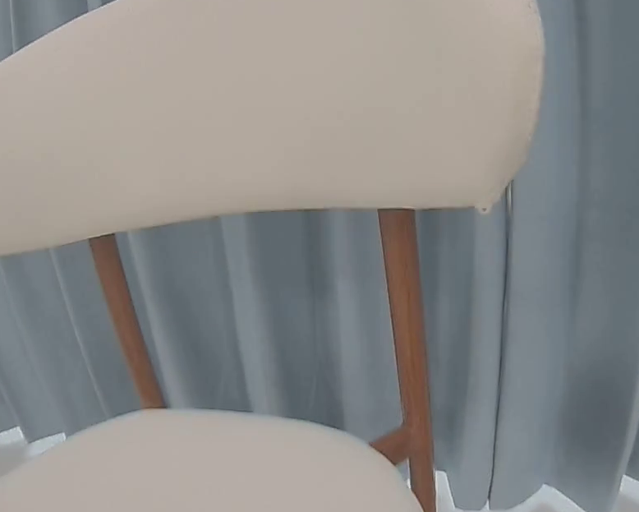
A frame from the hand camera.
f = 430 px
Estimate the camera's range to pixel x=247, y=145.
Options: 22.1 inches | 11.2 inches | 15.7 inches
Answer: 11.2 inches
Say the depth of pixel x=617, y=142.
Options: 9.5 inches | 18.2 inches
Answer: 18.2 inches
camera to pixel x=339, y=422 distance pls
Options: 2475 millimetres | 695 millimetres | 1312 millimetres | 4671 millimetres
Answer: 695 millimetres
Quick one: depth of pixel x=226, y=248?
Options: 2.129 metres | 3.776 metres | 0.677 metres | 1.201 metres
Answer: 0.677 metres
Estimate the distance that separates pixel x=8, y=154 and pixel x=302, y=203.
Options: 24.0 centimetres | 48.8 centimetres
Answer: 24.0 centimetres
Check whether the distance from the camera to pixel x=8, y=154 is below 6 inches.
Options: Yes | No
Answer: No
